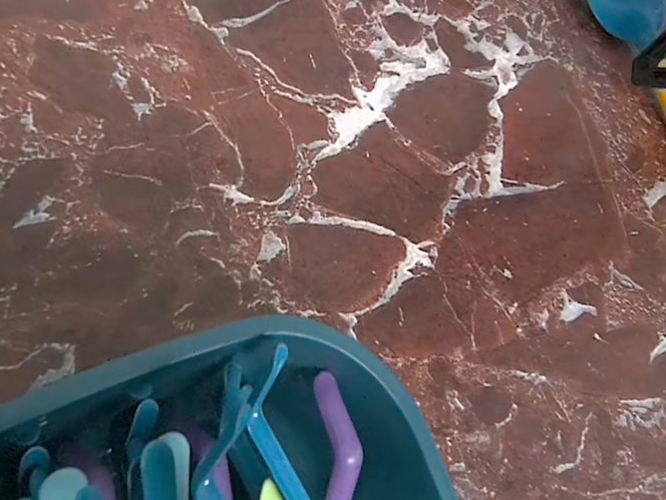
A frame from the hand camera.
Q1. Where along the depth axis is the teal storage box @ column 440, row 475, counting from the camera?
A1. Roughly 20.4 cm.

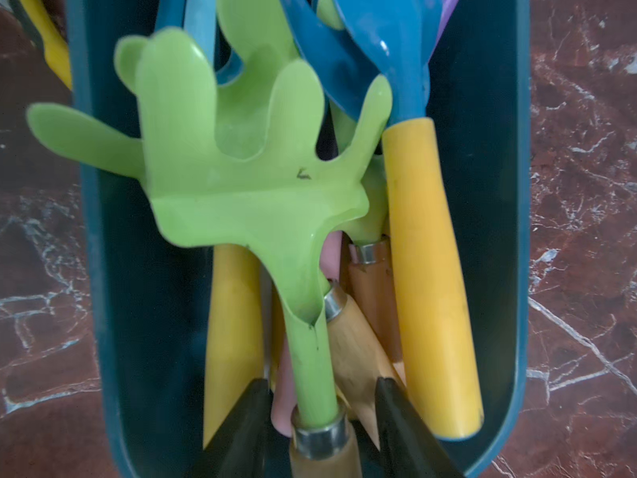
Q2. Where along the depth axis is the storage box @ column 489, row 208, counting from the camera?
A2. Roughly 12.1 cm.

